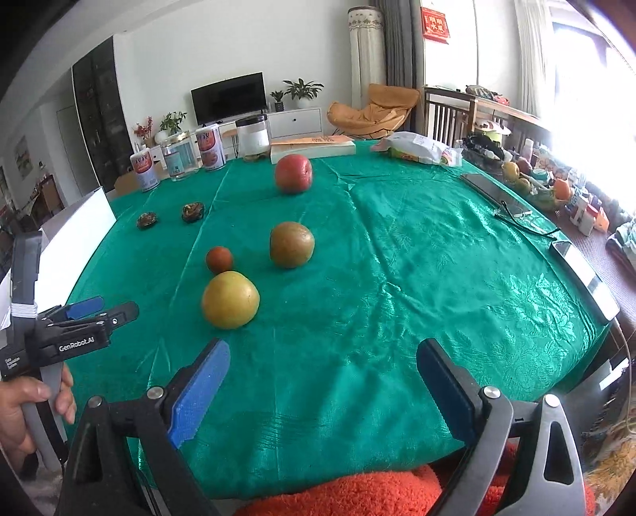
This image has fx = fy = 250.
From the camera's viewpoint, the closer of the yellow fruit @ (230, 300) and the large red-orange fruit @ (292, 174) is the yellow fruit.
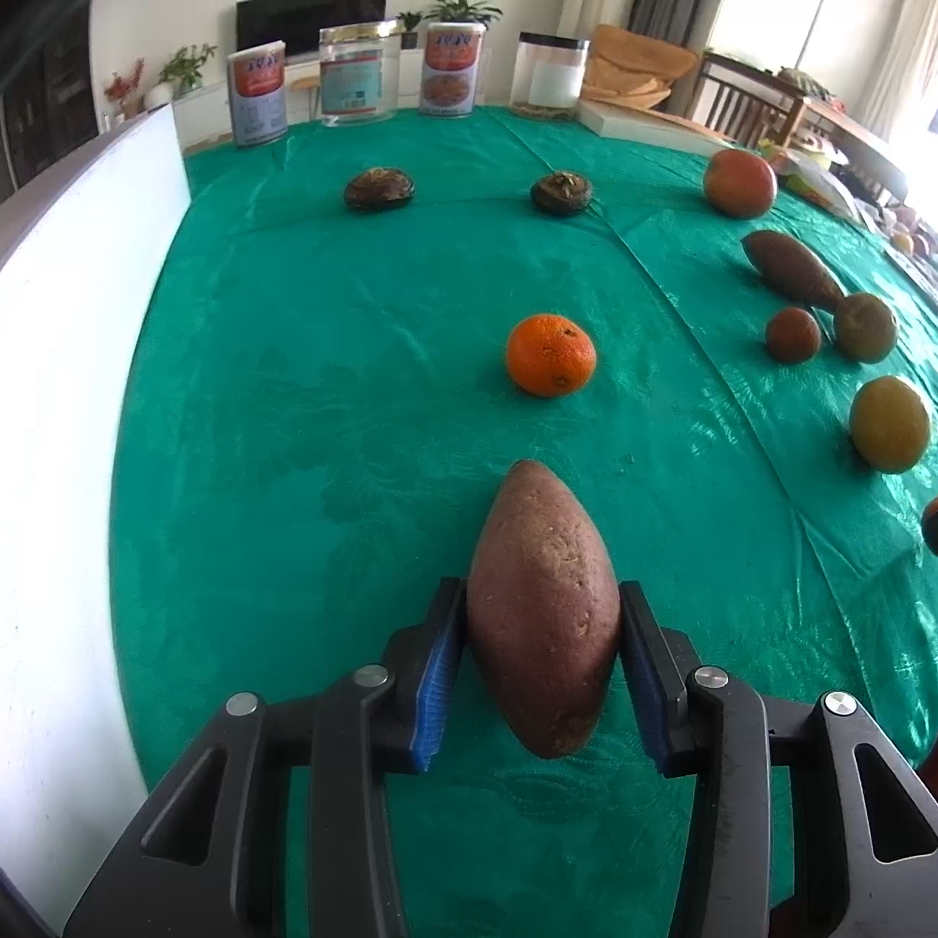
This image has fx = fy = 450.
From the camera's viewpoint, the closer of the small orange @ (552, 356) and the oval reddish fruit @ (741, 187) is the small orange.
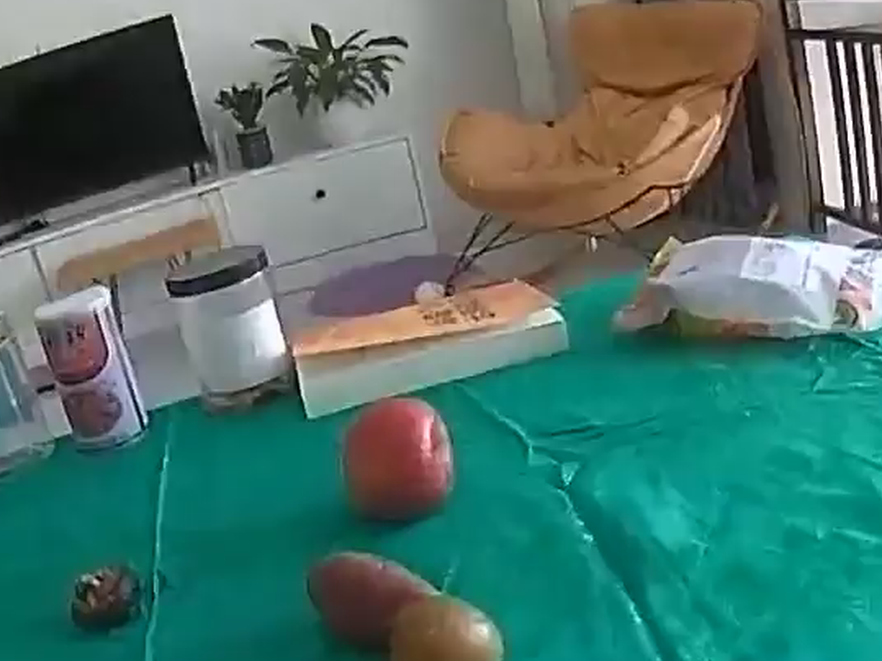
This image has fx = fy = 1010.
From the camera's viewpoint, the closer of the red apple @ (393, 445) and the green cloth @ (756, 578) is the green cloth.
